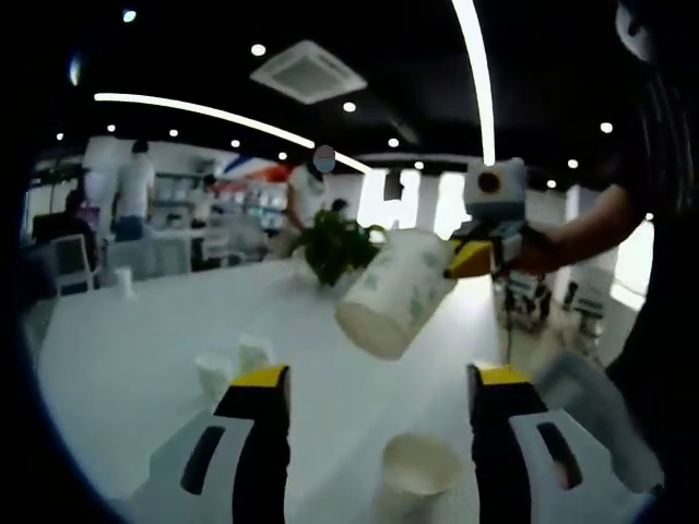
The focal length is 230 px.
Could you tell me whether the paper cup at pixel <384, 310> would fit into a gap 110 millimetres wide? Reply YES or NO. YES.
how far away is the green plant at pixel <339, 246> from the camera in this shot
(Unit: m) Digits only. 0.734
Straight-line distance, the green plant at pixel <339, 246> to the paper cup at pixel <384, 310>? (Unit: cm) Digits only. 61.2
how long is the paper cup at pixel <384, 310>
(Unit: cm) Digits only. 9.8
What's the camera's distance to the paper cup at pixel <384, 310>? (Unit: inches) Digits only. 5.5
